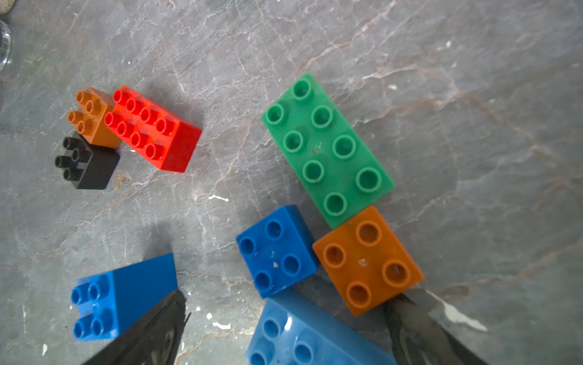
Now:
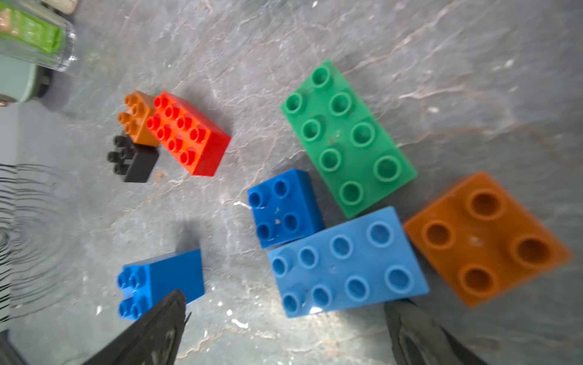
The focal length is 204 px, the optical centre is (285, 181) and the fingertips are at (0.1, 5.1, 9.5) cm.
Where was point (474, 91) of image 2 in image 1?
[424, 69]
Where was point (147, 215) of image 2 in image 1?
[107, 225]
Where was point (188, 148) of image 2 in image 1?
[154, 142]
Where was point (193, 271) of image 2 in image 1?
[166, 277]
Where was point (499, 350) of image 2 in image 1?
[469, 294]
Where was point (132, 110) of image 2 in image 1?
[86, 108]
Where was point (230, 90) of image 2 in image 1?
[199, 83]
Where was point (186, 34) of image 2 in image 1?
[148, 30]
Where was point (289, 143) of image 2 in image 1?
[263, 130]
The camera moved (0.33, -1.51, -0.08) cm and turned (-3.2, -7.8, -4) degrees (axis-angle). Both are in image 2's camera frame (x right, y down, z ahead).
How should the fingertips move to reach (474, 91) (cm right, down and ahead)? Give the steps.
In image 1: (424, 69)
Lens distortion: small
Without the rotation = (424, 69) rotated by (3.2, 7.8, 4) degrees = (485, 52)
Disparity in y = 52 - 91 = -39 px
Pixels from centre = 52 - 181 = -129 px
Depth = (focal length * move down - pixels from centre * move ahead) / disparity = (204 * (-1.51) - (-129) * (-0.08)) / (-39) = (-308.04 - 10.32) / (-39) = -318.36 / (-39) = 8.2 cm
Right of the camera: about 7.6 cm
Down from the camera: about -3.4 cm
From the fingertips = (right, down, depth) - fingertips = (7.6, -3.4, 8.2) - (0.1, 5.1, 9.5) = (7.5, -8.5, -1.3) cm
Is that point where the fingertips would close? no
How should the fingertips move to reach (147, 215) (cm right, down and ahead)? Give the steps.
In image 1: (107, 225)
Lens distortion: small
Without the rotation = (107, 225) rotated by (3.2, 7.8, 4) degrees = (150, 199)
Disparity in y = 199 - 215 = -16 px
Pixels from centre = 199 - 181 = 18 px
Depth = (focal length * move down - pixels from centre * move ahead) / disparity = (204 * (-1.51) - 18 * (-0.08)) / (-16) = (-308.04 - (-1.44)) / (-16) = -306.6 / (-16) = 19.2 cm
Right of the camera: about -13.0 cm
Down from the camera: about 3.0 cm
From the fingertips = (right, down, depth) - fingertips = (-13.0, 3.0, 19.2) - (0.1, 5.1, 9.5) = (-13.1, -2.1, 9.7) cm
Is that point where the fingertips would close? no
